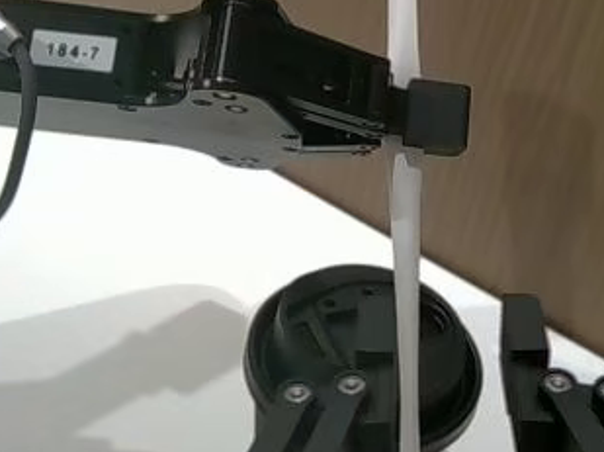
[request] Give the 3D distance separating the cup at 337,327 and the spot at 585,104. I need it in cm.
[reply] 18.8 cm
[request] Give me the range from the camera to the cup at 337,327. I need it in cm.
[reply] 27.1 cm
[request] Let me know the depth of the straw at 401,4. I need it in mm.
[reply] 228 mm
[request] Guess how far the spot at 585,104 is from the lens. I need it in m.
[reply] 0.370 m
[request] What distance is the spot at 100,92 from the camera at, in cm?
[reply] 20.9 cm
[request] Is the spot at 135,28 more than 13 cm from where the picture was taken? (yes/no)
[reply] Yes
